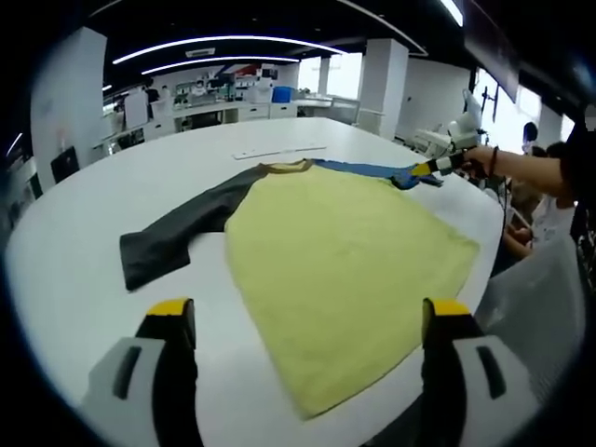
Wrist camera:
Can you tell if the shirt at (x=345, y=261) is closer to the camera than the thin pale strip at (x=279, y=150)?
yes
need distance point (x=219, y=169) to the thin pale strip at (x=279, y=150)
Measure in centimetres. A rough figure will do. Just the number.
20
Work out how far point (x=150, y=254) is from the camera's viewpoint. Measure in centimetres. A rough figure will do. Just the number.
19
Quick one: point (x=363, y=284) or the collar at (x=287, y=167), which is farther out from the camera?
collar at (x=287, y=167)
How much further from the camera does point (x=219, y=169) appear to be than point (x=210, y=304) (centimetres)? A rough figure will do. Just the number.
26
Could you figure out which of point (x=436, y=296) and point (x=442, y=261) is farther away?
point (x=442, y=261)
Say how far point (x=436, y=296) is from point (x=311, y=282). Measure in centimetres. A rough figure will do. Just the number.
16
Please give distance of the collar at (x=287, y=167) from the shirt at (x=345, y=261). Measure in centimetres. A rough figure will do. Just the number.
28
